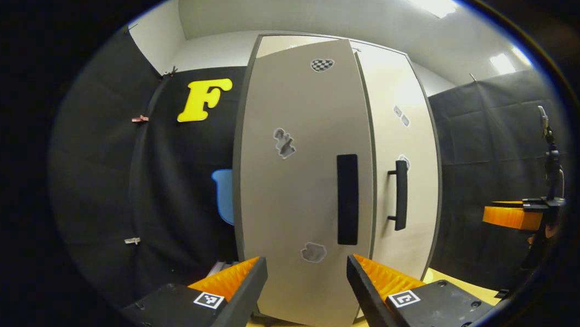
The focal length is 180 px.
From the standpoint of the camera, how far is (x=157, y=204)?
0.70 meters

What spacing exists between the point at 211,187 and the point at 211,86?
0.67m

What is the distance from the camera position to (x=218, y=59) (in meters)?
0.94

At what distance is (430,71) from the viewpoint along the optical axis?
1.09m

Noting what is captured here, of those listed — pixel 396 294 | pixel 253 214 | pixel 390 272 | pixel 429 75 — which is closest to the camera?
pixel 396 294

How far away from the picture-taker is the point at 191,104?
0.84 metres

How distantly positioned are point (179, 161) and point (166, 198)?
0.23 metres

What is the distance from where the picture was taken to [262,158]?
333 mm

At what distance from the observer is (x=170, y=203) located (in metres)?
0.73

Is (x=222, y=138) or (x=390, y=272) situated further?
(x=222, y=138)

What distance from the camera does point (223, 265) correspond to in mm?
530

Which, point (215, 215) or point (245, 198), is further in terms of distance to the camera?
point (215, 215)

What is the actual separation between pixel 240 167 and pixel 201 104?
761 mm

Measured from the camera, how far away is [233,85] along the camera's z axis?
928 mm

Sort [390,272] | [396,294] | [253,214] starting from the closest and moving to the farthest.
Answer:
[396,294] < [390,272] < [253,214]

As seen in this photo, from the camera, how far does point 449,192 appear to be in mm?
791

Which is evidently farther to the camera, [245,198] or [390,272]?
[245,198]

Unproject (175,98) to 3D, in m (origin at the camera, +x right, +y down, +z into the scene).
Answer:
(-0.687, -0.446, 0.810)

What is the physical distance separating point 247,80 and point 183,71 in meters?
0.89

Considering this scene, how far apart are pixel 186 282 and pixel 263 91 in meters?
1.14

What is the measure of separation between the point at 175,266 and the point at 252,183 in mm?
896

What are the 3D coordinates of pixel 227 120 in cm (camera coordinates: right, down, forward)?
(-34.6, -27.2, 89.2)

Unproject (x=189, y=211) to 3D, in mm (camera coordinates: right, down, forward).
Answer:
(-530, 266, 767)
